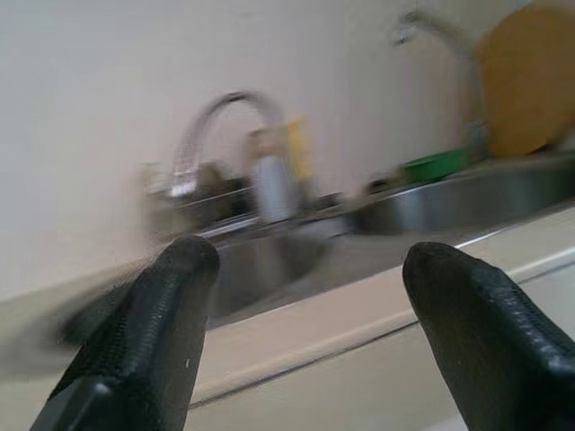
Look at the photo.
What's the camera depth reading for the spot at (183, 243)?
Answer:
The spot at (183, 243) sits about 9.3 centimetres away.
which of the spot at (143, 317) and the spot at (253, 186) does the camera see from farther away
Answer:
The spot at (253, 186), by depth.
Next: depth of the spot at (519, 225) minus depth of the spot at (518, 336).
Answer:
It's 27.5 centimetres deeper.
